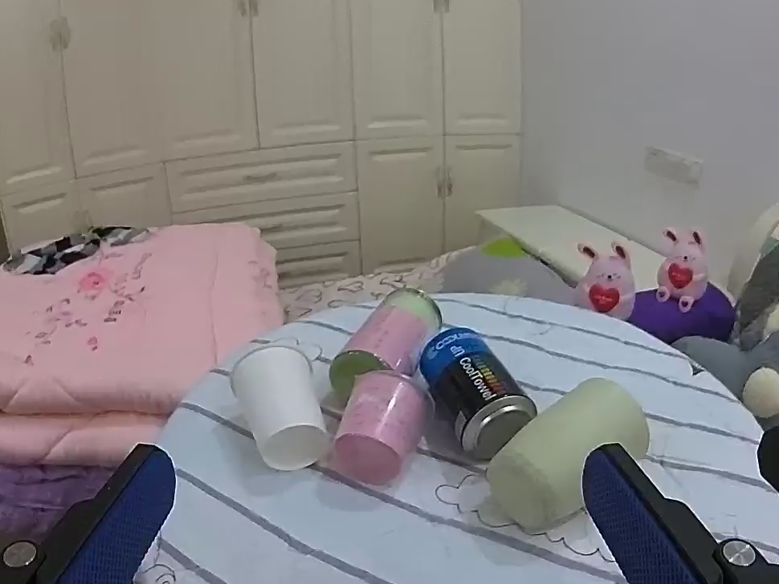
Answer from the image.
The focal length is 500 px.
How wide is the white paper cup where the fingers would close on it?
5.8 cm

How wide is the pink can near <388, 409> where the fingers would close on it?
5.9 cm

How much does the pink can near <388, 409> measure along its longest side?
8.6 cm

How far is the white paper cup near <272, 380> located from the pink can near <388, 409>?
9.4 cm

